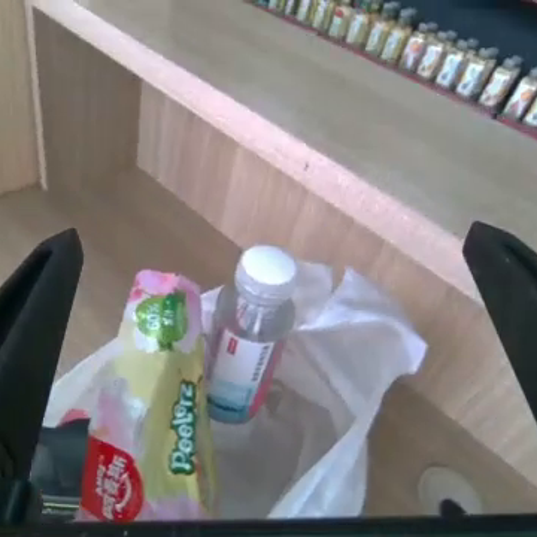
The span of the bottle near (255, 305) from edge to edge is 5.0 cm.
The segment joining the bottle near (255, 305) and the bag near (291, 455) has a length of 16.5 cm.
